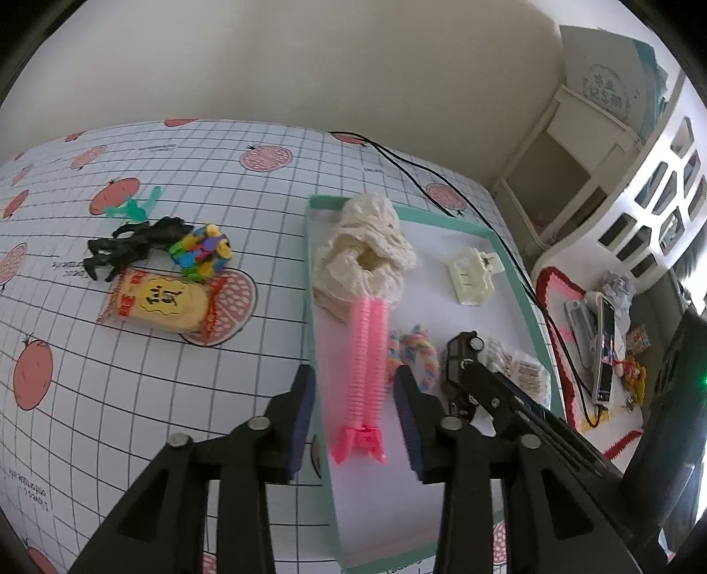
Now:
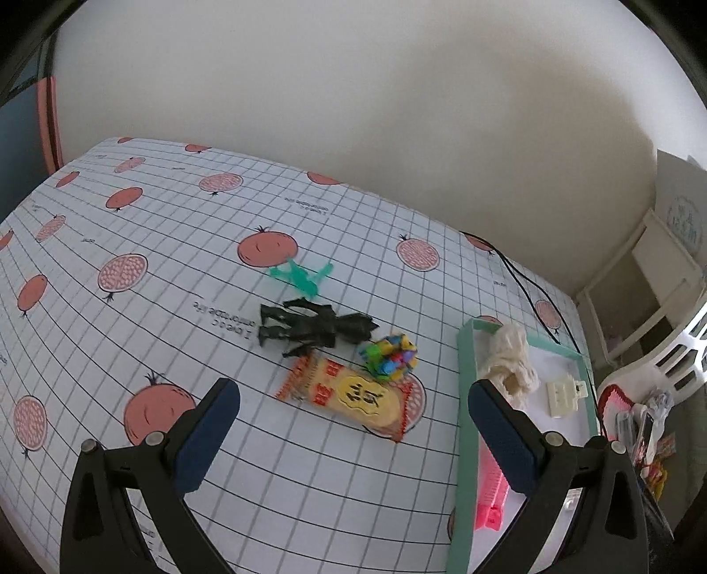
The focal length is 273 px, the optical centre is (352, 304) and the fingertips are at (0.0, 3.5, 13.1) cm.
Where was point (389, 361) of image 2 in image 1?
[187, 254]
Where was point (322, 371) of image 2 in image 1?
[128, 282]
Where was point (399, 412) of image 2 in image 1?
[205, 309]
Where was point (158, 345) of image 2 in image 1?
[30, 310]
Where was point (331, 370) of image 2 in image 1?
[136, 278]
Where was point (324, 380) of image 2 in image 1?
[129, 290]
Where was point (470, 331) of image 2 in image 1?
[308, 211]
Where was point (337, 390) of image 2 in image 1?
[138, 297]
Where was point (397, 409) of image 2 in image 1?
[203, 307]
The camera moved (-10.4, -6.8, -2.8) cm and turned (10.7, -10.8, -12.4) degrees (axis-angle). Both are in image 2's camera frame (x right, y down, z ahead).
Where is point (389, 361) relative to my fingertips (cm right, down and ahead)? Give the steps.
Same point in image 1: (187, 254)
Lens distortion: too large to triangulate
Depth by eye ≈ 21.1 cm
Right of the camera = (x - centre x) * depth / focal length = (389 - 352) * 21.1 / 273 = 2.9 cm
Down from the camera = (y - centre y) * depth / focal length = (361 - 304) * 21.1 / 273 = 4.4 cm
Offset = (right, down, depth) - fingertips = (2.9, 4.4, 21.1) - (0.0, 3.5, 13.1) = (2.9, 0.9, 8.0) cm
Would closing now pinch that exact spot? no
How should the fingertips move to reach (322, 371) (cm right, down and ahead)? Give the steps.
Same point in image 1: (128, 282)
Lens distortion: too large to triangulate
Depth by eye ≈ 20.3 cm
Right of the camera ≈ -2.2 cm
Down from the camera ≈ 5.2 cm
Offset = (right, down, depth) - fingertips = (-2.2, 5.2, 20.3) - (0.0, 3.5, 13.1) = (-2.2, 1.7, 7.2) cm
Would closing now pinch that exact spot? no
